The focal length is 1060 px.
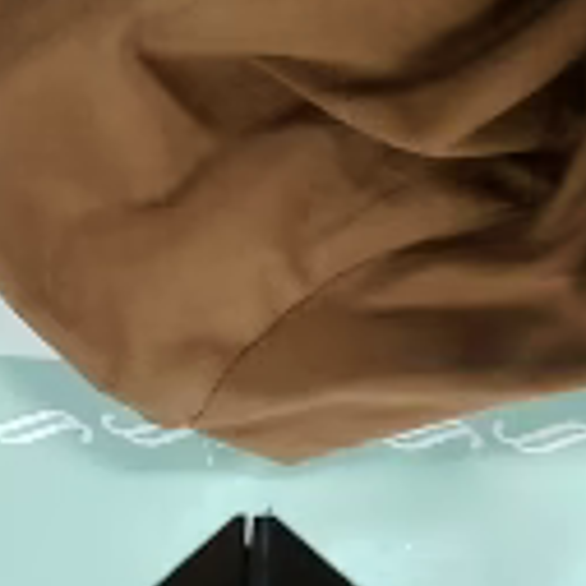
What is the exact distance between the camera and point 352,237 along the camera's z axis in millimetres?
283

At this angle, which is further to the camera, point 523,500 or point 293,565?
point 523,500

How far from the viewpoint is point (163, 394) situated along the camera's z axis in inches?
11.10

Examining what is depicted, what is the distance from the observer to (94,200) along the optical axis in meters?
0.272

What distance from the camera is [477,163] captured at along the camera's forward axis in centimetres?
28.5

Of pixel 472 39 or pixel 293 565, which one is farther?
pixel 472 39

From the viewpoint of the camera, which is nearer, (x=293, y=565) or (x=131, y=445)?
(x=293, y=565)

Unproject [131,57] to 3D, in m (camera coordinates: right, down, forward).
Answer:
(-0.040, -0.058, 0.263)

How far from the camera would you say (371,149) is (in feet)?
0.921

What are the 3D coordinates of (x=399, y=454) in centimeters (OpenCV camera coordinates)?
(3.1, 4.8, 31.1)

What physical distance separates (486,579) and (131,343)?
5.33 inches

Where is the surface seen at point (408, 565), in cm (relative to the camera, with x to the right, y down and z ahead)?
(3.5, 8.3, 32.0)

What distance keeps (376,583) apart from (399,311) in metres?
0.090

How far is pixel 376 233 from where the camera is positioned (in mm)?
283

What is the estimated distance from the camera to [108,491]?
11.83 inches

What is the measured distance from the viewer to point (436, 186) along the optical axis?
28.4 cm

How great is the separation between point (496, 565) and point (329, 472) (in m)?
0.062

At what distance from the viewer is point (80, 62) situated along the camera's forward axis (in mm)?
259

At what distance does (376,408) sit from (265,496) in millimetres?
47

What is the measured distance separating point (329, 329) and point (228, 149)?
0.181ft

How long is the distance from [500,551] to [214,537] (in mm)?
169
